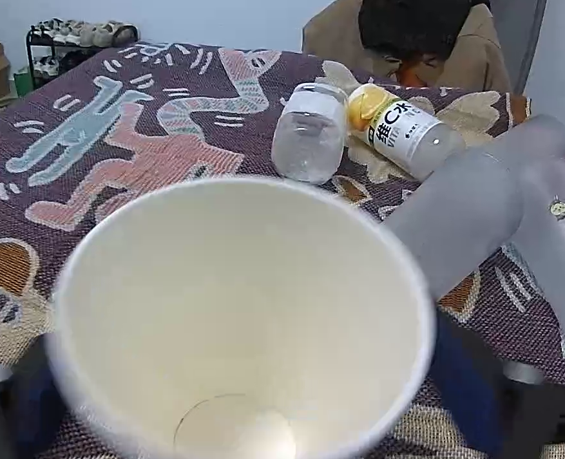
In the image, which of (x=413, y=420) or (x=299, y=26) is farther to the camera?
(x=299, y=26)

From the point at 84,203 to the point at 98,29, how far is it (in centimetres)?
168.8

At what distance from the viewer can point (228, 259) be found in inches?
5.02

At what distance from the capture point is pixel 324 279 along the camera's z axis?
4.84 inches

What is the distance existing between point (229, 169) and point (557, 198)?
0.289 metres

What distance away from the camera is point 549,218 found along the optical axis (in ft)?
0.831

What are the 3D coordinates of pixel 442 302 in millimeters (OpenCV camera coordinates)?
(114, 54, 263)

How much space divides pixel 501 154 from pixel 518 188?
0.069m

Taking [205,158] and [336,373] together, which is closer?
[336,373]

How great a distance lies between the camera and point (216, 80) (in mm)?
515

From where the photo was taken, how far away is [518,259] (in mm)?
304

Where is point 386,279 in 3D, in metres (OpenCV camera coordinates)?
(0.028, 0.014, 0.103)

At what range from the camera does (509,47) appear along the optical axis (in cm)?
143.5

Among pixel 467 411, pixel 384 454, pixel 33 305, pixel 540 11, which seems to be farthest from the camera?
pixel 540 11

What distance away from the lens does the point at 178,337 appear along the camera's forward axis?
13.2 cm

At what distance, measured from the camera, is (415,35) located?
0.854 m

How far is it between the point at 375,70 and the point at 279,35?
867mm

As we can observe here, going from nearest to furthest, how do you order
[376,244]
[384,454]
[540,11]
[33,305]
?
[376,244] < [384,454] < [33,305] < [540,11]

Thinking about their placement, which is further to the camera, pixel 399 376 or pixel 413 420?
pixel 413 420

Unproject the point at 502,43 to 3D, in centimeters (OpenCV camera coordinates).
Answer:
(100.8, -79.4, 143.3)

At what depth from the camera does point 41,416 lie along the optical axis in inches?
2.65

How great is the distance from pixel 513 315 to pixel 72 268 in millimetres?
285

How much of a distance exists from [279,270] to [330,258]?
0.019 m
